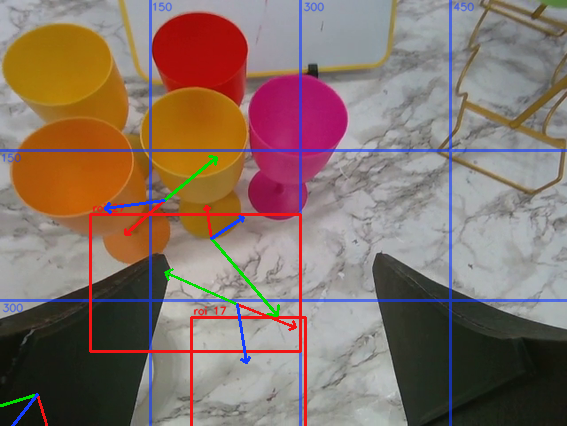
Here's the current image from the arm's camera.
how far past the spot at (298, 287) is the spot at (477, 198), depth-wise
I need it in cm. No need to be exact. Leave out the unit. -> 7
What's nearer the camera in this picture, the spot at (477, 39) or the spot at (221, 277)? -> spot at (221, 277)
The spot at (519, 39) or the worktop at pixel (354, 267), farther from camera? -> spot at (519, 39)
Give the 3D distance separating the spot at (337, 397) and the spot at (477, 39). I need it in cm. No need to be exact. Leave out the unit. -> 61
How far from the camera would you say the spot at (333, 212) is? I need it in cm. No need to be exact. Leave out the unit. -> 45
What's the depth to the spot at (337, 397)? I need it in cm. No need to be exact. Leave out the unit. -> 37
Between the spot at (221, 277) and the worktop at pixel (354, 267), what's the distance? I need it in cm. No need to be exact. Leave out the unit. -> 16
